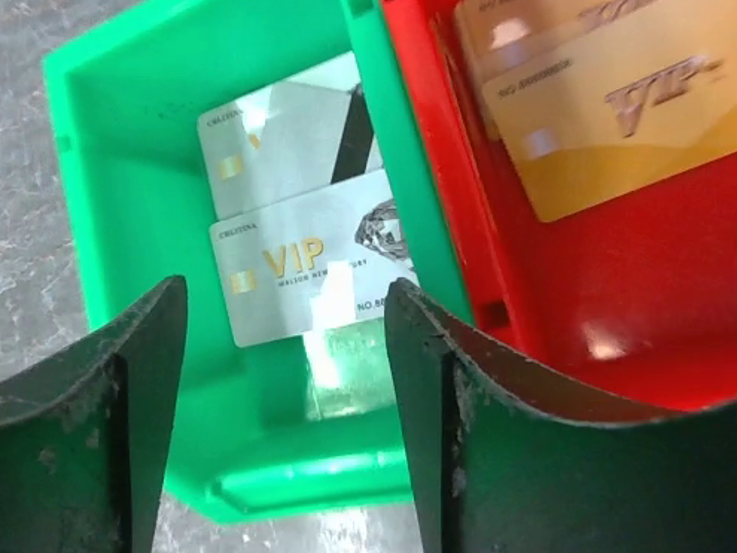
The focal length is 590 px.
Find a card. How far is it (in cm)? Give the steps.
Pixel: (657, 94)
Opposite edges: (618, 21), (686, 169)
Size in pixels = √((686 - 618)² + (169 - 21)²) = 163 px
Physical size ≈ 5.3 cm
Distance = focal length × physical size / size in pixels = 590 × 5.3 / 163 = 19.2 cm
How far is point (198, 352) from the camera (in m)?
0.225
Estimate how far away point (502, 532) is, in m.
0.071
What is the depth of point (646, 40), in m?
0.189
